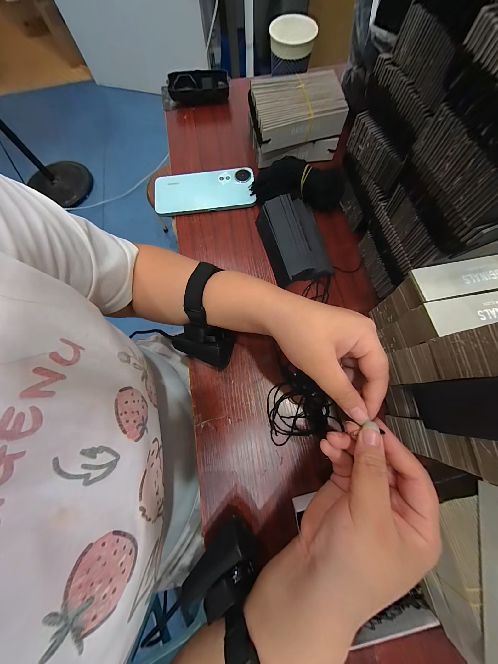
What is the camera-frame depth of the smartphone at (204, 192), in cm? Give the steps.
Edges: (154, 197), (251, 187)
Actual size across the line of sight: about 16.0 cm
Size in pixels = sqrt((251 - 154)^2 + (197 - 187)^2) = 98 px
Focal length: about 220 px
Distance = focal length * actual size / size in pixels = 220 * 16.0 / 98 = 35.9 cm
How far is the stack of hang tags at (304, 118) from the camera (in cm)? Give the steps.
Edges: (248, 115), (346, 115)
Actual size across the line of sight: about 15.6 cm
Size in pixels = 346 - 248 = 98 px
Distance = focal length * actual size / size in pixels = 220 * 15.6 / 98 = 35.0 cm
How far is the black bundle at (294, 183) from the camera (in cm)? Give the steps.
Edges: (254, 179), (344, 188)
Actual size across the line of sight: about 13.8 cm
Size in pixels = sqrt((344 - 254)^2 + (188 - 179)^2) = 90 px
Distance = focal length * actual size / size in pixels = 220 * 13.8 / 90 = 33.7 cm
